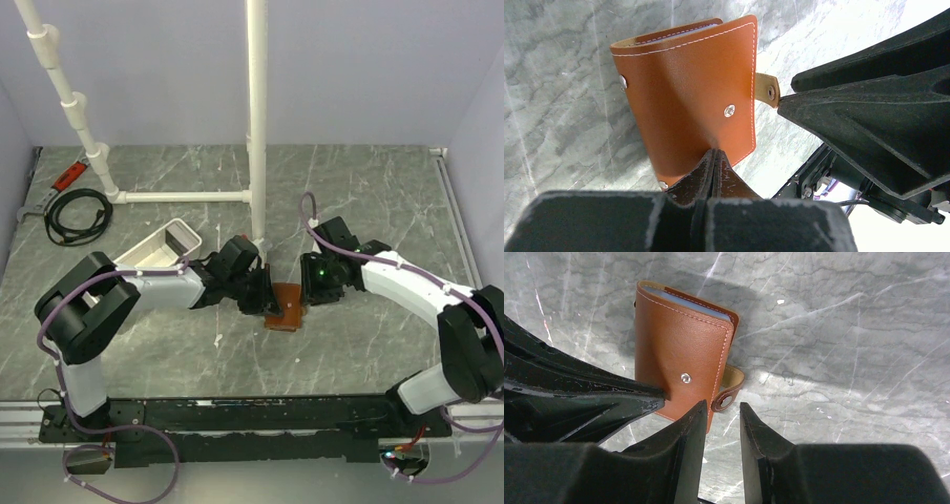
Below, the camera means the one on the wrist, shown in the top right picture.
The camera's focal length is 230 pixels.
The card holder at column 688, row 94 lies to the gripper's left.
